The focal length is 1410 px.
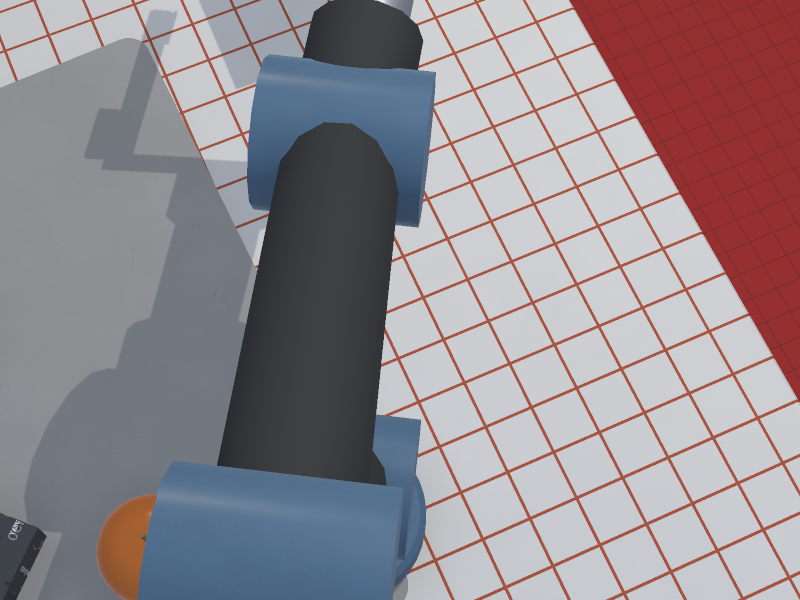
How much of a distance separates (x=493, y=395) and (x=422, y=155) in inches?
11.54

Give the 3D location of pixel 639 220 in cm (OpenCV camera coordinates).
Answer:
(17.2, -5.7, 101.0)

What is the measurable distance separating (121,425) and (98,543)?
4.00 inches

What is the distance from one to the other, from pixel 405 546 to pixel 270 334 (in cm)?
23.2

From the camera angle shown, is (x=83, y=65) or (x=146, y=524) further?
(x=83, y=65)

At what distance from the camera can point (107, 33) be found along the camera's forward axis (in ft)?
3.494

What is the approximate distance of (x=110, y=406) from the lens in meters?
0.953

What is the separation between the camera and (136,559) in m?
0.852

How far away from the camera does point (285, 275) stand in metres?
0.627

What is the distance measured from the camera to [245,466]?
546 millimetres

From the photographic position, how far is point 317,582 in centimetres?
50.0

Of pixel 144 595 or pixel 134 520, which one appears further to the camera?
pixel 134 520

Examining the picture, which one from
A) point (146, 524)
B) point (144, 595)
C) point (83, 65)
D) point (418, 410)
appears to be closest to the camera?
point (144, 595)

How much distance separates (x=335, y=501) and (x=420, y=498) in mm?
383

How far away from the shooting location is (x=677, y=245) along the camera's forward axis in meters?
1.003

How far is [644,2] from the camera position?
2165 millimetres

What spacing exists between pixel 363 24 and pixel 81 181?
13.84 inches

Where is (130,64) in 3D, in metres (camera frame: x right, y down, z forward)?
(-0.202, -0.176, 1.053)

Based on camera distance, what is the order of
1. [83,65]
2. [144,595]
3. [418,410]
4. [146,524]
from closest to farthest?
[144,595] < [146,524] < [418,410] < [83,65]

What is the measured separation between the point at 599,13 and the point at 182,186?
1.282 meters

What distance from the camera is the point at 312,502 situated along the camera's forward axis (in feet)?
1.699

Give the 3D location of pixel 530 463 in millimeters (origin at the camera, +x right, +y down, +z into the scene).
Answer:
(87, 110, 942)
